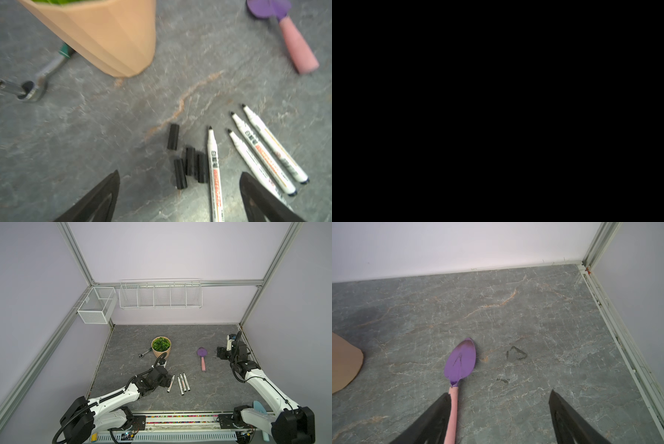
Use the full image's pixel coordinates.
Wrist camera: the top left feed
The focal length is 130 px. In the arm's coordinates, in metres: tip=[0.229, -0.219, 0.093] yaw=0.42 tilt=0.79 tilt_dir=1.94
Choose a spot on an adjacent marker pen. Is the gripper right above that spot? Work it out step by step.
Adjacent marker pen: at (214, 173)
Going straight down, the gripper lands at: (172, 169)
Gap right in the image ≈ 0.057 m
Gap up in the image ≈ -0.006 m
Image right, in the arm's axes = (cos(yaw), sin(yaw)) = (cos(0.42), sin(0.42)) = (0.913, 0.408)
Image up, in the arm's axes = (-sin(yaw), cos(yaw)) = (-0.408, 0.913)
Move = gap right · image right + gap up · image up = 0.057 · (0.913, 0.408) + (-0.006) · (-0.408, 0.913) = (0.054, 0.018) m
New position = tip + move = (0.229, -0.219) + (0.054, 0.018) = (0.283, -0.201) m
Length of the move = √(0.054² + 0.018²) = 0.057 m
Lined up (within 0.02 m)? 0.057 ≥ 0.02, so no
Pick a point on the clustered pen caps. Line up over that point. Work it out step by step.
Clustered pen caps: at (189, 161)
Going straight down, the gripper lands at: (172, 169)
Gap right in the image ≈ 0.023 m
Gap up in the image ≈ 0.010 m
Image right, in the arm's axes = (cos(yaw), sin(yaw)) = (cos(0.42), sin(0.42)) = (0.913, 0.408)
Image up, in the arm's axes = (-sin(yaw), cos(yaw)) = (-0.408, 0.913)
Move = gap right · image right + gap up · image up = 0.023 · (0.913, 0.408) + 0.010 · (-0.408, 0.913) = (0.017, 0.019) m
New position = tip + move = (0.229, -0.219) + (0.017, 0.019) = (0.246, -0.200) m
Length of the move = √(0.017² + 0.019²) = 0.025 m
Lined up before the move (within 0.02 m)? 0.025 ≥ 0.02, so no
